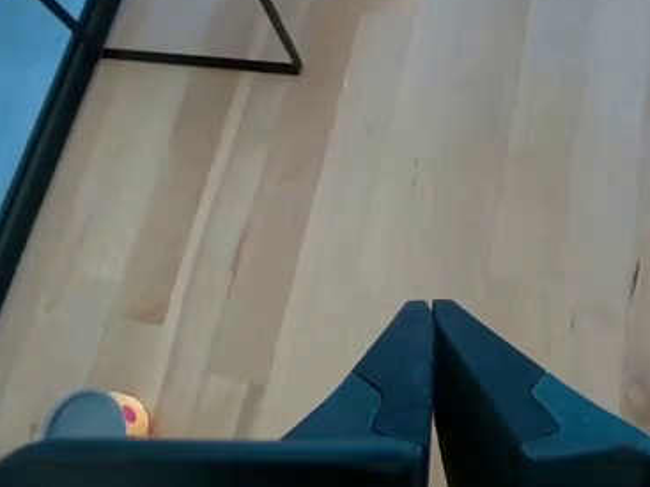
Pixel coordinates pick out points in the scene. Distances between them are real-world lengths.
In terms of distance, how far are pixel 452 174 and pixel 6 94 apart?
5.676 ft

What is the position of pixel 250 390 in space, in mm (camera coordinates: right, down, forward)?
(-53, 106, 422)

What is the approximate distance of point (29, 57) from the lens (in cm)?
177.9

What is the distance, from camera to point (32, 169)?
509 millimetres

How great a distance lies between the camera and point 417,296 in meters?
0.410

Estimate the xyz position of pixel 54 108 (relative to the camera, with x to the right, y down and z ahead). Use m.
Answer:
(-0.238, -0.119, 0.522)

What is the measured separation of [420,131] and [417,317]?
0.369m

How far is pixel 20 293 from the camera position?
0.494 metres

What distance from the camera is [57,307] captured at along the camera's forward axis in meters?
0.482

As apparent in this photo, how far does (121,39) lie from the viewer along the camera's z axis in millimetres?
548

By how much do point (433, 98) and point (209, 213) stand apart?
0.663ft

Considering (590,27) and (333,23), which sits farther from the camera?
(333,23)

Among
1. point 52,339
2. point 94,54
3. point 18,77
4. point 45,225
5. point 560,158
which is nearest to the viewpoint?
point 560,158

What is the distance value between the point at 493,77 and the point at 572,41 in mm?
69

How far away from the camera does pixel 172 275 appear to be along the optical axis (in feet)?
1.524

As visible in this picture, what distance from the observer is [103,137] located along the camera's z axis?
1.708ft

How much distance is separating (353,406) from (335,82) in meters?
0.440

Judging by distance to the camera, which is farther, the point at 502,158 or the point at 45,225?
the point at 45,225

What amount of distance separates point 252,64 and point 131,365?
0.876 feet

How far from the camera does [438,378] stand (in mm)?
86

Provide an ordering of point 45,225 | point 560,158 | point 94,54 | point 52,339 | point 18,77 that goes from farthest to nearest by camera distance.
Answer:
1. point 18,77
2. point 94,54
3. point 45,225
4. point 52,339
5. point 560,158

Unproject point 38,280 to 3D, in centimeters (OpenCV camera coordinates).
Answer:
(-23.6, 3.0, 49.3)

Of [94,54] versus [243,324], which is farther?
[94,54]
